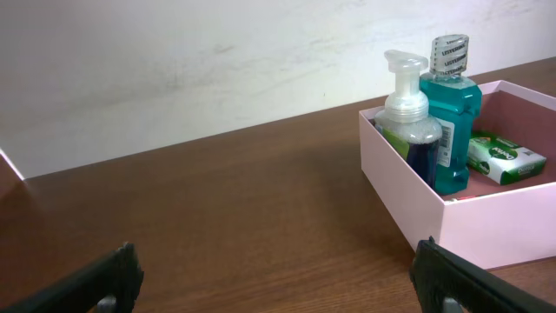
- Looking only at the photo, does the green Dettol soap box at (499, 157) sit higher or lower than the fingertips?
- higher
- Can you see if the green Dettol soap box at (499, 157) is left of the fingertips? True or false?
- false
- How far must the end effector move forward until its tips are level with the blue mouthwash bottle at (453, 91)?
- approximately 208 millimeters
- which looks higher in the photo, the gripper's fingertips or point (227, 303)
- the gripper's fingertips
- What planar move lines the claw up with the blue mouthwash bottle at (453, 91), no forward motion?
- right: 173 millimeters, up: 9 millimeters
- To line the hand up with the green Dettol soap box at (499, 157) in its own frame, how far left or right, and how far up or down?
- right: 261 millimeters, down: 73 millimeters
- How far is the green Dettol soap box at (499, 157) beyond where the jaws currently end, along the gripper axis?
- approximately 227 millimeters
